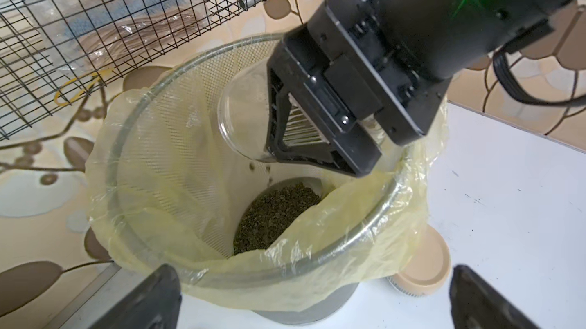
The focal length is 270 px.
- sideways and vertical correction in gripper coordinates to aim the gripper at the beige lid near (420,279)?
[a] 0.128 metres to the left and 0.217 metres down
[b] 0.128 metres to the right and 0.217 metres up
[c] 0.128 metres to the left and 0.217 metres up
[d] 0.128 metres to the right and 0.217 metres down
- d
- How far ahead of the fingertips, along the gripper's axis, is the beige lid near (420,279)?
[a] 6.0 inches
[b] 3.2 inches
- a
